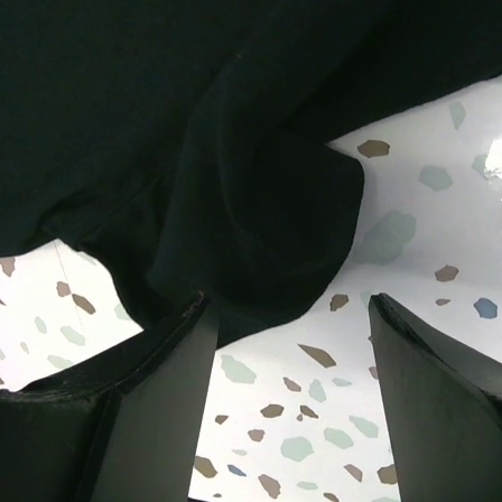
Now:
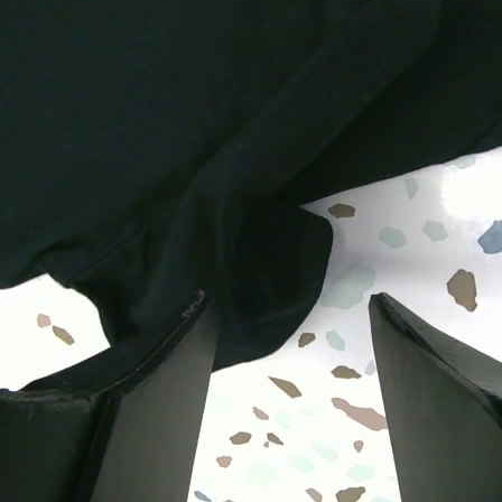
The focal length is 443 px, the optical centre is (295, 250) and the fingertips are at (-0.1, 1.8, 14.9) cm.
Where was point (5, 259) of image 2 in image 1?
[14, 223]
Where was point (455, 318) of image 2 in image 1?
out of view
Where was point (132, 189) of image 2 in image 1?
[136, 135]
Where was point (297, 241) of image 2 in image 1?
[322, 184]
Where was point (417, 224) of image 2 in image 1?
[465, 160]
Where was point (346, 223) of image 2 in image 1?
[380, 163]
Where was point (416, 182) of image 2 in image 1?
[462, 106]
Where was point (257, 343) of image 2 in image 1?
[281, 305]
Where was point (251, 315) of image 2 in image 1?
[272, 269]
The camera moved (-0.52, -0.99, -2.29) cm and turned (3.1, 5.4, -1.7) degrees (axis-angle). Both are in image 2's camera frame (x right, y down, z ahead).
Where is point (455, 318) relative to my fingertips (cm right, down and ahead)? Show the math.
Match in image 1: out of view, so can't triangulate
Depth by eye ≈ 18.3 cm
Right of the camera = (x - centre x) * depth / focal length = (455 - 295) * 18.3 / 443 = 6.6 cm
Down from the camera = (y - centre y) * depth / focal length = (318 - 250) * 18.3 / 443 = 2.8 cm
Offset = (right, down, depth) - fingertips = (6.6, 2.8, 18.3) - (-0.1, 1.8, 14.9) = (6.7, 1.0, 3.4) cm
Between the fingers? no
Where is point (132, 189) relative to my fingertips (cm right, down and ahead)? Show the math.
Match in image 1: (136, 135)
Lens distortion: small
Without the rotation = (136, 135) rotated by (-3.1, -5.4, 1.7) degrees = (93, 151)
Parallax in x = 93 - 132 = -39 px
Pixels from centre = 93 - 295 = -202 px
Depth = (focal length * move right - pixels from centre * move ahead) / parallax = (443 * (-0.52) - (-202) * (-2.29)) / (-39) = (-230.36 - 462.58) / (-39) = -692.94 / (-39) = 17.8 cm
Right of the camera = (x - centre x) * depth / focal length = (132 - 295) * 17.8 / 443 = -6.5 cm
Down from the camera = (y - centre y) * depth / focal length = (189 - 250) * 17.8 / 443 = -2.5 cm
Offset = (right, down, depth) - fingertips = (-6.5, -2.5, 17.8) - (-0.1, 1.8, 14.9) = (-6.4, -4.3, 2.9) cm
Between the fingers? no
